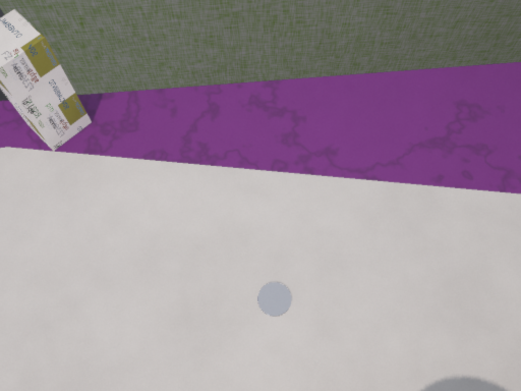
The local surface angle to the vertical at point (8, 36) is 90°.
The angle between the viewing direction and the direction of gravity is 24°.
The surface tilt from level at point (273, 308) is 0°.
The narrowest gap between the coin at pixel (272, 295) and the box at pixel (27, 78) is 18.2 centimetres.
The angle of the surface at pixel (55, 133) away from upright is 0°.
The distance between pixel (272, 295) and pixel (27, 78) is 20.5 centimetres.
